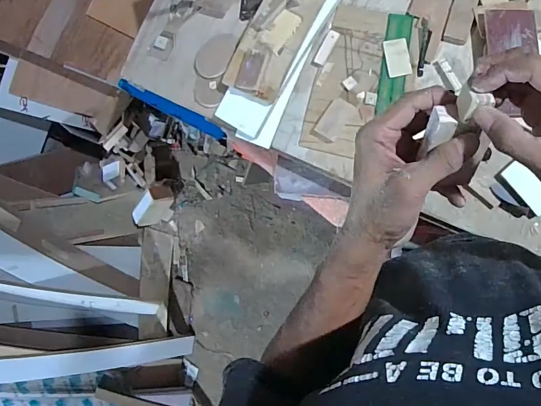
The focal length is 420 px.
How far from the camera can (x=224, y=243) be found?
164.1 centimetres

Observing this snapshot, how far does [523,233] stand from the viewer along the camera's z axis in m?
0.626

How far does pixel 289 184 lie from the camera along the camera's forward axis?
84.0cm

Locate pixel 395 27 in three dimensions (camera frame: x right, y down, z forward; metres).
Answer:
(0.208, -0.320, 0.688)

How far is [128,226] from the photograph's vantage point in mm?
1703

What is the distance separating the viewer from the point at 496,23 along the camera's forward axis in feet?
1.952

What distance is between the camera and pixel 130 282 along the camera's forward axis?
5.781 feet

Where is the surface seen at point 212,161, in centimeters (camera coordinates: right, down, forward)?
(-23.4, -15.8, 164.2)

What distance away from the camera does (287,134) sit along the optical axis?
0.769m

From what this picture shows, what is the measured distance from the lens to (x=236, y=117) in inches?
30.48

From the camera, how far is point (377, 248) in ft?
1.061
